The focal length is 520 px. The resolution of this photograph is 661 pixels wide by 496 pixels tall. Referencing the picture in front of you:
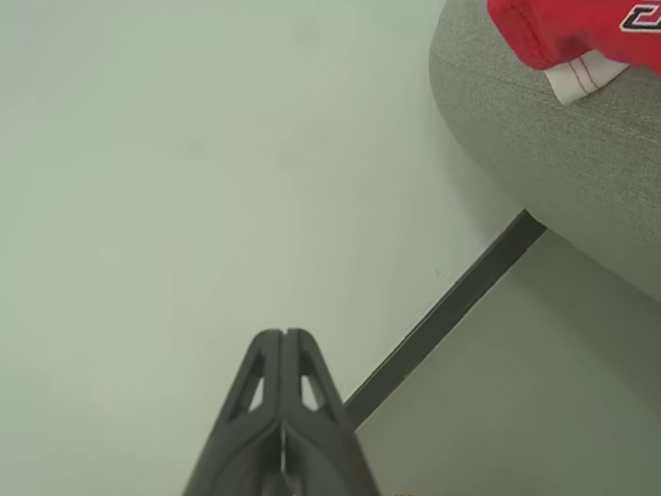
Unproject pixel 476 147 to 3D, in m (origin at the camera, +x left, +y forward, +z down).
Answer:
(-0.121, 0.444, -0.081)

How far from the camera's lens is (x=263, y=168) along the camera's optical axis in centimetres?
54.9

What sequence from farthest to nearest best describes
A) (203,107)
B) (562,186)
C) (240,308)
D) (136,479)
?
(136,479)
(240,308)
(203,107)
(562,186)

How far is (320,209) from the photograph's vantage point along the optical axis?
582 mm

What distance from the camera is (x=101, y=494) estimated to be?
27.52 inches

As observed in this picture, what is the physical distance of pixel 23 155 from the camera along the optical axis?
49.2cm

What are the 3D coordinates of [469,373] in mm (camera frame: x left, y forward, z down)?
(-178, 639, 160)

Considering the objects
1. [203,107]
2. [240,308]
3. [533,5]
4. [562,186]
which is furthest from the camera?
[240,308]

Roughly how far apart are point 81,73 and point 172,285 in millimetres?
231

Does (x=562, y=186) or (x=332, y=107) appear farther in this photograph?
(x=332, y=107)

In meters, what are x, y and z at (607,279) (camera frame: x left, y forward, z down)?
(-0.299, 0.562, 0.035)

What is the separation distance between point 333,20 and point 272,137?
4.67 inches

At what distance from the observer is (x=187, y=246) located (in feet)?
1.861

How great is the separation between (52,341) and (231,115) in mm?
340

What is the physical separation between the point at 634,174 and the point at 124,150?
1.435 ft

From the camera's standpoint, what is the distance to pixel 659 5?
0.604 feet

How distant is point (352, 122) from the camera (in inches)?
21.52

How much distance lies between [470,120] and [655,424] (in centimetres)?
31.8

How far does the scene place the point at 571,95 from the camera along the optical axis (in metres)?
0.263

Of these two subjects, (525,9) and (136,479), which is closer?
(525,9)

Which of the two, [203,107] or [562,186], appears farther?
[203,107]

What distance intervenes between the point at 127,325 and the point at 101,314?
0.032 metres

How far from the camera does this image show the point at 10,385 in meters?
0.594
